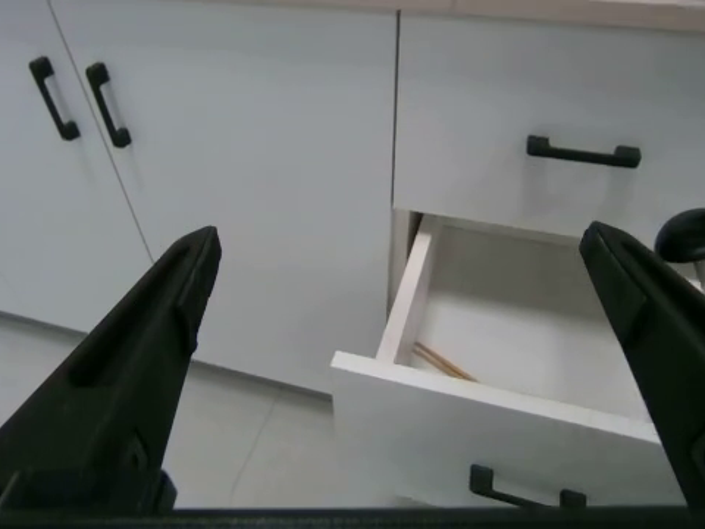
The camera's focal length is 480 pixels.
- Is it pixel [409, 316] or the drawer at [489, 397] that's closer to the camera?
- The drawer at [489, 397].
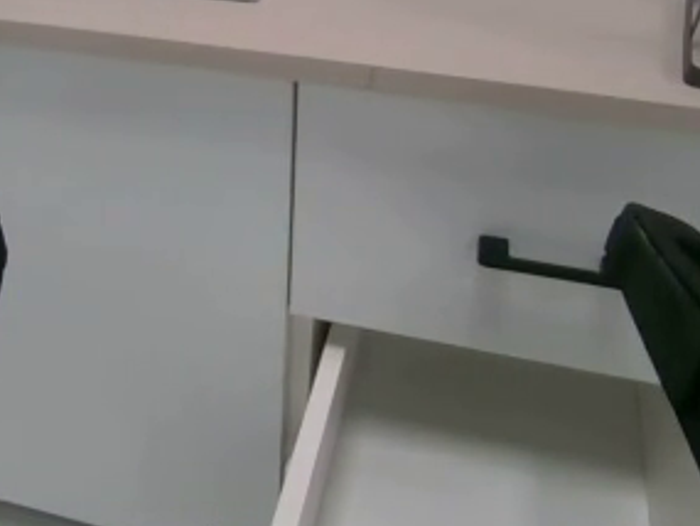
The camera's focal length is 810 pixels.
- Is it pixel [276, 183] or the open drawer at [504, 497] that's closer to the camera?
- Pixel [276, 183].
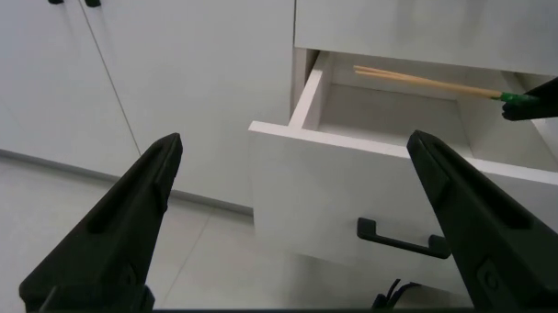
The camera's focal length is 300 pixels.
- Is it the drawer at [286, 138] or pixel [538, 60] that's closer to the camera?
- The drawer at [286, 138].
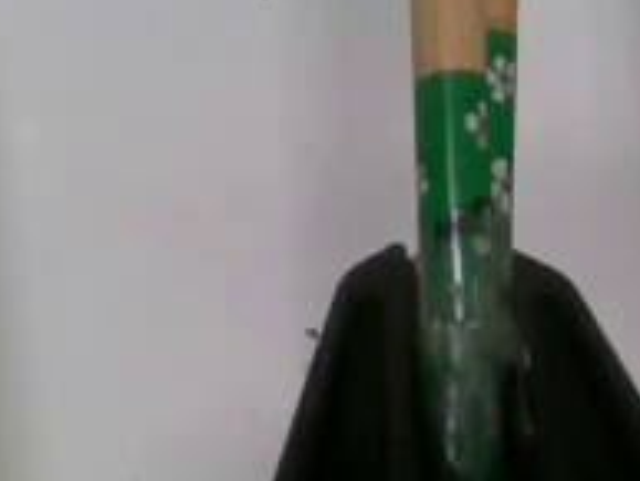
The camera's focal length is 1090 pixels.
- Is it pixel [581, 469] or the drawer floor at [87, 150] that's closer to the camera?
- Pixel [581, 469].
